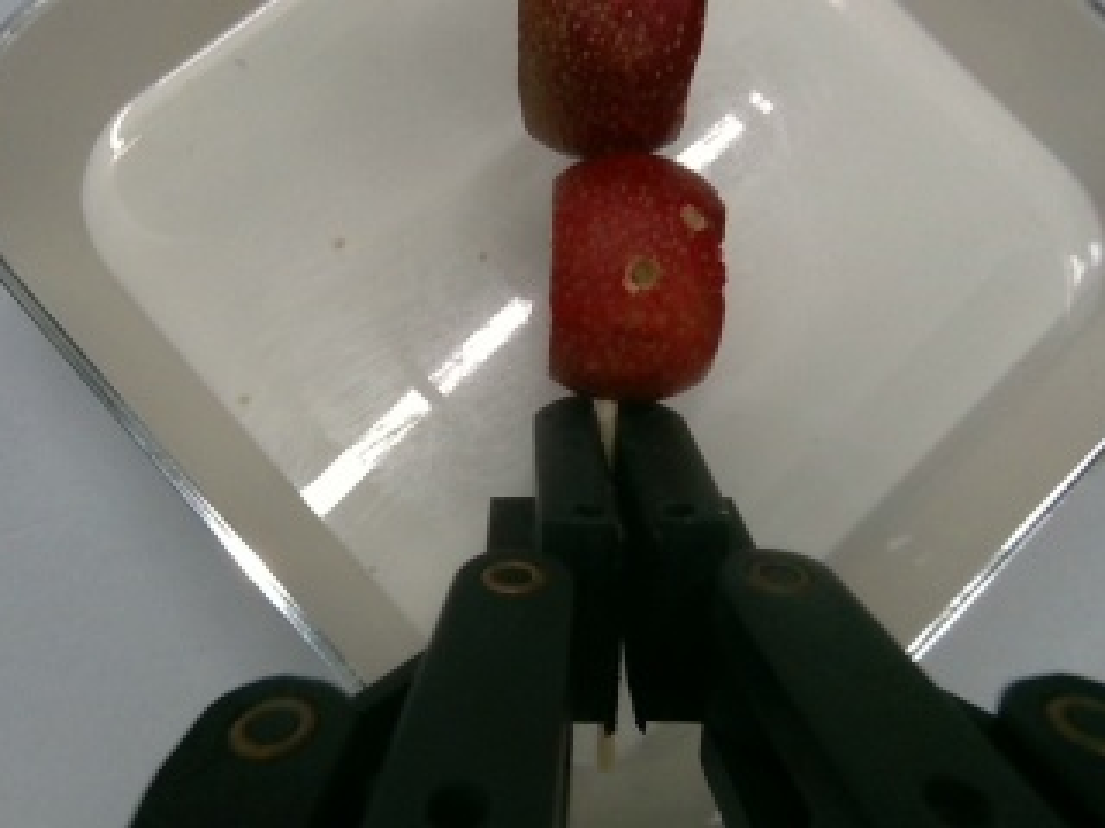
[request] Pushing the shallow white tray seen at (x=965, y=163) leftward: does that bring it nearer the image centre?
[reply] Yes.
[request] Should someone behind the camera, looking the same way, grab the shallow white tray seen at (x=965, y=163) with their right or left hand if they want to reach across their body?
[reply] Left.
